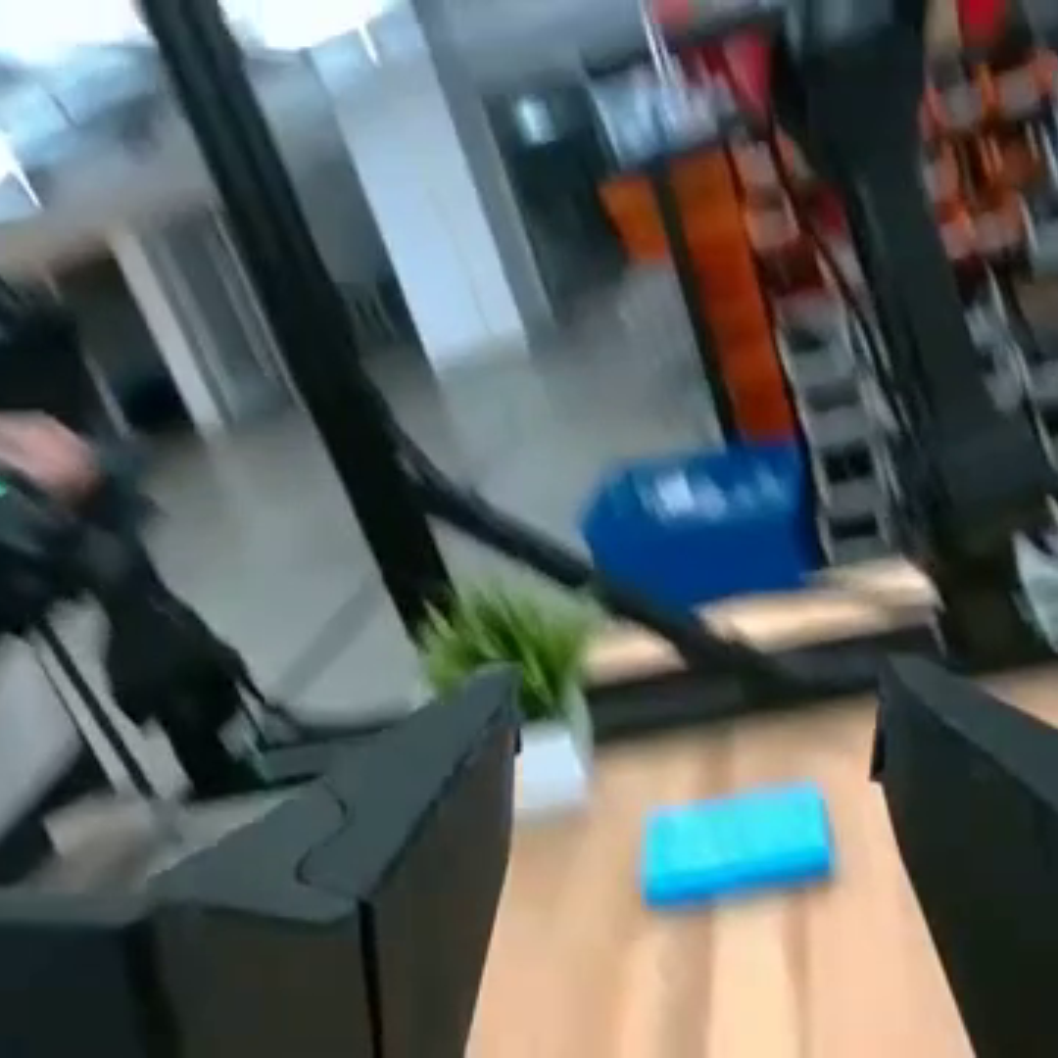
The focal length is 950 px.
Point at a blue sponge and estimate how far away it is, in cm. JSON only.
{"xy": [733, 847], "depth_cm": 52.1}
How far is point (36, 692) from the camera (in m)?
2.415
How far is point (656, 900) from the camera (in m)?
0.520
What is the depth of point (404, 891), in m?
0.065
